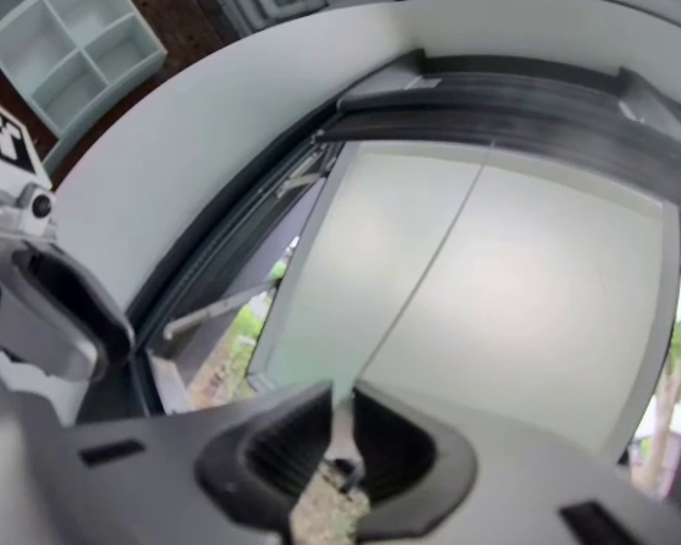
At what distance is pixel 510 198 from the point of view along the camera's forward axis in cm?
36.1

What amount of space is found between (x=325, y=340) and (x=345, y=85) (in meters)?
0.777

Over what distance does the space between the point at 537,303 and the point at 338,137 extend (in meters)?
0.550

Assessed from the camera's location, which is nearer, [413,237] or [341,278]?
[413,237]

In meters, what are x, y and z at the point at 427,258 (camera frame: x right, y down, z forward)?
(0.178, -0.028, 0.425)

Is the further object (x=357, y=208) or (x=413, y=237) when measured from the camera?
(x=357, y=208)

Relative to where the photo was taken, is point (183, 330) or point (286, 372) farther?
point (286, 372)

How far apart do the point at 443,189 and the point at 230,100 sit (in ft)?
1.657

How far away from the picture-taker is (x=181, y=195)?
375 mm

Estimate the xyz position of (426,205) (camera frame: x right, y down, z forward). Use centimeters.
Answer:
(19.0, -14.9, 45.3)

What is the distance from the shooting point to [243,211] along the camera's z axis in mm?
417

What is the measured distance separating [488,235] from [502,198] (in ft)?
0.296

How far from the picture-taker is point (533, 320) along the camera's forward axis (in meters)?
0.296

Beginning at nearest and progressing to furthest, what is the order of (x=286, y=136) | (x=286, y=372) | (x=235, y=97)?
(x=235, y=97), (x=286, y=136), (x=286, y=372)

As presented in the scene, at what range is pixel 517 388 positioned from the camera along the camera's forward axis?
280mm

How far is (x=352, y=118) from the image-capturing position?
0.499m

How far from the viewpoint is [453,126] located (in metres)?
0.378

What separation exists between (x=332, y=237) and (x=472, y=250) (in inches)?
13.14

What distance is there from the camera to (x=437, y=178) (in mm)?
453

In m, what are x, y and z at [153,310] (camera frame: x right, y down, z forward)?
(-0.366, 0.073, 0.345)

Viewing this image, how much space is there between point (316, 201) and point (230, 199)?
222 mm

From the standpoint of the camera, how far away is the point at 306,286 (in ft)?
1.865

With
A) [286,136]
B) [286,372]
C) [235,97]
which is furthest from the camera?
[286,372]
